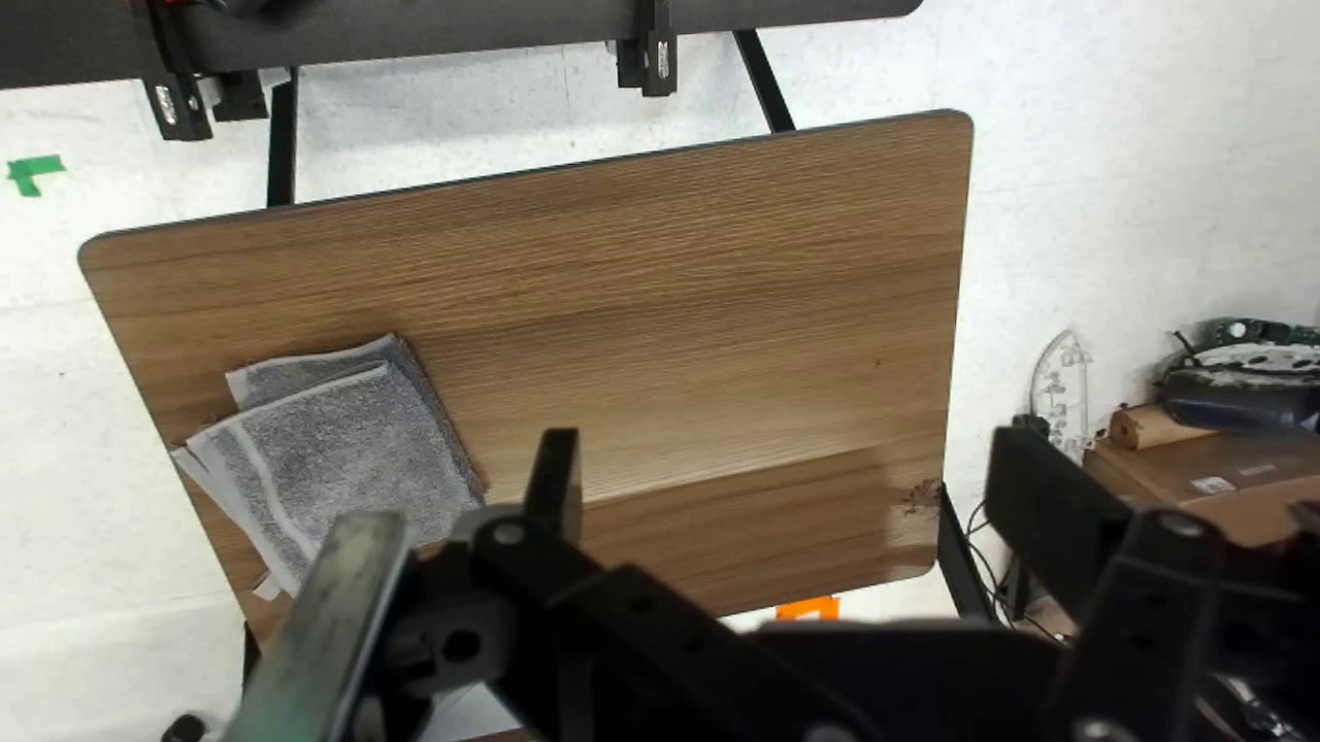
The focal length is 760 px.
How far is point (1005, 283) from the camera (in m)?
1.321
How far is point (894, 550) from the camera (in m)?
0.710
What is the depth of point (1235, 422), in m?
1.362
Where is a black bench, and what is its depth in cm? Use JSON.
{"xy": [433, 36], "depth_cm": 43.3}
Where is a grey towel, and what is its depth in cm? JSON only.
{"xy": [340, 444], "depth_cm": 53.9}
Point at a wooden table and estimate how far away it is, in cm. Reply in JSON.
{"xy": [701, 310], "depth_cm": 57.0}
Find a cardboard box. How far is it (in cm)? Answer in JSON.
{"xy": [1155, 468], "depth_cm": 135.5}
